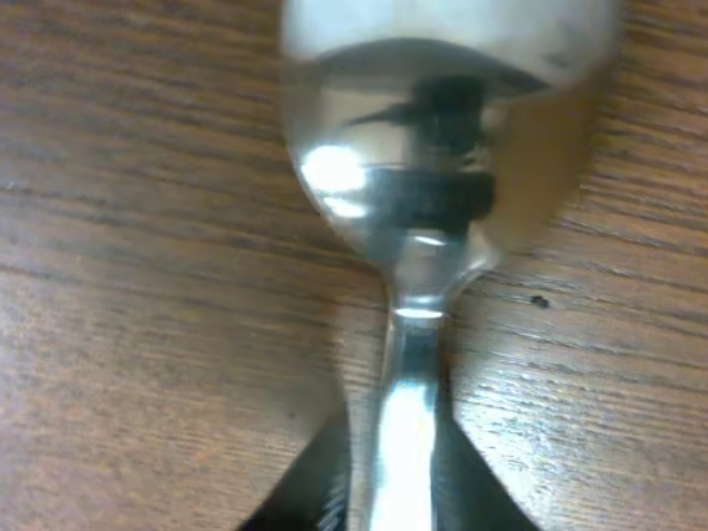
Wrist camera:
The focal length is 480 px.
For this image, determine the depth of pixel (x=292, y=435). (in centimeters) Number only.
9.8

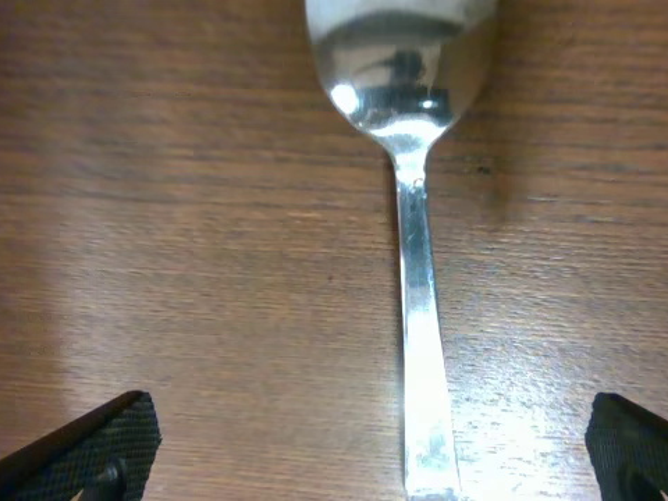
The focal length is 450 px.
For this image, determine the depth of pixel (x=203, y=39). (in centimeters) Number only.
11.7

